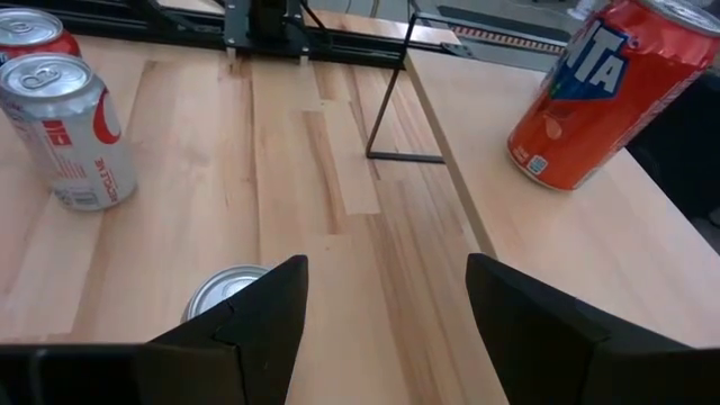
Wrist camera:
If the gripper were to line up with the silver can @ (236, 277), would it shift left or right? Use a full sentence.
In the photo, the silver can @ (236, 277) is found to the left of the gripper.
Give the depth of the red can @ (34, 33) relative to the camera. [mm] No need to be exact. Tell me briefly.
The scene depth at the red can @ (34, 33) is 280 millimeters.
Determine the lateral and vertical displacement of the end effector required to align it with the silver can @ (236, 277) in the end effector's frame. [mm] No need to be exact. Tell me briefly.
You'd move 76 millimeters to the left and 51 millimeters down.
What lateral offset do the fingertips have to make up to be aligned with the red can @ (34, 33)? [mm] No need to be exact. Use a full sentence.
To line the gripper up with the red can @ (34, 33), it needs to move 261 millimeters to the left.
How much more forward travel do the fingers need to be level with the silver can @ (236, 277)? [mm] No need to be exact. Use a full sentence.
The approach-axis offset between the TCP and the silver can @ (236, 277) is 76 millimeters.
